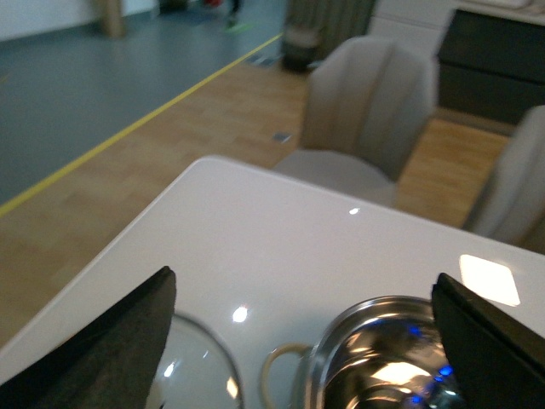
<question>you're the gripper. is the pot at (379, 357) less than 21cm from your fingertips? Return a boolean.</question>
<answer>false</answer>
